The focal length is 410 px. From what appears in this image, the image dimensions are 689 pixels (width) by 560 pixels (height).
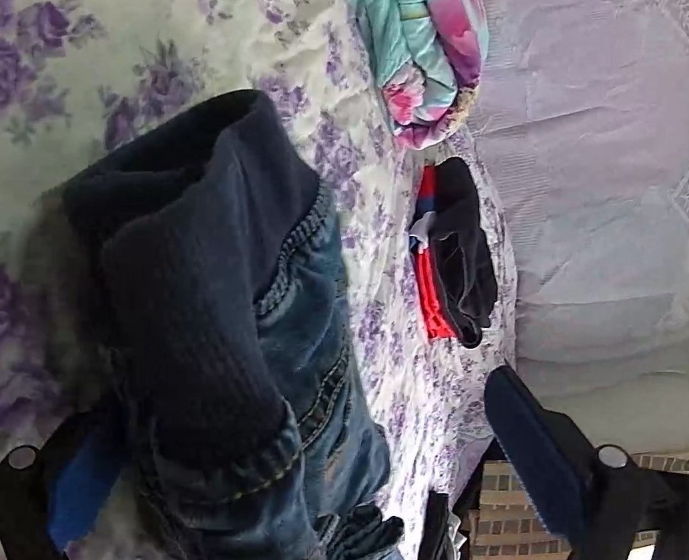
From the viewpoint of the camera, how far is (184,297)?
75 millimetres

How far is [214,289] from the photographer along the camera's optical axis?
0.261 feet

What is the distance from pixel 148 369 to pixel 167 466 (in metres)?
0.02

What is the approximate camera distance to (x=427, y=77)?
0.38 m

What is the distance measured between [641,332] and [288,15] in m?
1.22

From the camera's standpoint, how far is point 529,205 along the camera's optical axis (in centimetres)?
84.0

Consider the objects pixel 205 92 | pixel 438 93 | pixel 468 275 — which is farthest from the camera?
pixel 468 275

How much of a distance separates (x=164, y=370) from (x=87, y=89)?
83mm

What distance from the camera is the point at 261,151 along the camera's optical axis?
0.11 m

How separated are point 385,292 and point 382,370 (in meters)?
0.08

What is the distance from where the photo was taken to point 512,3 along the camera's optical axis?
58.4 cm

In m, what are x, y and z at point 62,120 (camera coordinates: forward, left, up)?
(0.084, 0.075, 0.042)

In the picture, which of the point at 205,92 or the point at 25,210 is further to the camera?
the point at 205,92

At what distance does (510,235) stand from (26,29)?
0.95m

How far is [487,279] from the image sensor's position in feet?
2.18

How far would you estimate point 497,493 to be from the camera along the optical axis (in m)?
0.96

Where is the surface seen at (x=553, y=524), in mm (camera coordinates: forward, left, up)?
(66, -44, -51)

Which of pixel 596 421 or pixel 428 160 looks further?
pixel 596 421

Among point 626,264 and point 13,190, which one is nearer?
point 13,190

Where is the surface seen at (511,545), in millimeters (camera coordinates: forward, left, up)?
(932, -492, -767)

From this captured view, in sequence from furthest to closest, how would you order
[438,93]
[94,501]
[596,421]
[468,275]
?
[596,421] → [468,275] → [438,93] → [94,501]

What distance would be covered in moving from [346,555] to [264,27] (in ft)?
1.13

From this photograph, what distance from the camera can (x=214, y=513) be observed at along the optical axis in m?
0.08
